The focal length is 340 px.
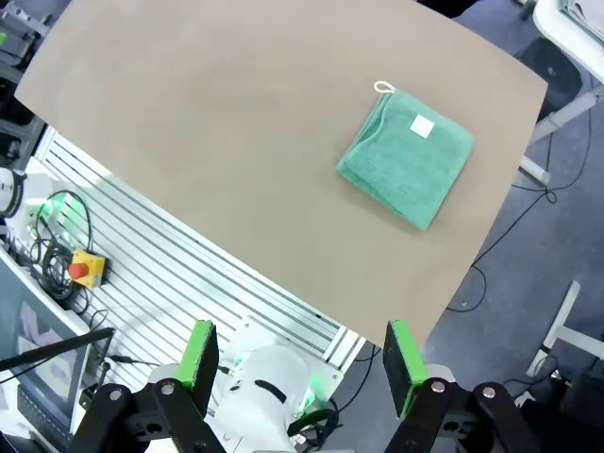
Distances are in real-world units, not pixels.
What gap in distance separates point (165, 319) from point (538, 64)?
144.1 centimetres

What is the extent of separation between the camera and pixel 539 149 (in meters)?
1.318

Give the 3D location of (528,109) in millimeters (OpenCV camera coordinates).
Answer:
(421, -231, 512)

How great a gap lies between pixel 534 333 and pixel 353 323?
1.298 metres

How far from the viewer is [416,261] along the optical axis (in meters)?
0.530

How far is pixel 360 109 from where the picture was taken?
0.549m

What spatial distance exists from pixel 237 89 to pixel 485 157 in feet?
1.493

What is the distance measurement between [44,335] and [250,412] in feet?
2.241

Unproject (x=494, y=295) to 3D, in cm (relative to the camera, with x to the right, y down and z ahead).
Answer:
(84.2, 27.6, 133.8)

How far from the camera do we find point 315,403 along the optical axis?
0.657 metres

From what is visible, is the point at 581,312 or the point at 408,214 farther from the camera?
the point at 581,312

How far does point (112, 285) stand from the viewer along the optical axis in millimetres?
745

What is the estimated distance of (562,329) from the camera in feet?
3.884

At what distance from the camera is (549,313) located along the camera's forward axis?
1290mm

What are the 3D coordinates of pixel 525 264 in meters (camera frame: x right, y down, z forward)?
(1.001, 0.141, 1.319)

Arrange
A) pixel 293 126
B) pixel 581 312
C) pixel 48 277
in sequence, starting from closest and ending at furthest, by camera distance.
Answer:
pixel 293 126
pixel 48 277
pixel 581 312

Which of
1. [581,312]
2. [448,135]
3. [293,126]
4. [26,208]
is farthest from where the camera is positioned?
[581,312]

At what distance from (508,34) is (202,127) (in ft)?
5.587

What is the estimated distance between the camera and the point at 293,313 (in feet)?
2.258

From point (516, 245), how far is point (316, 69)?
125.7 cm

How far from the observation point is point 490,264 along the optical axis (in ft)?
4.414

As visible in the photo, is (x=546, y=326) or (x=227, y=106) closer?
(x=227, y=106)

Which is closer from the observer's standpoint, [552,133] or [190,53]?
[190,53]
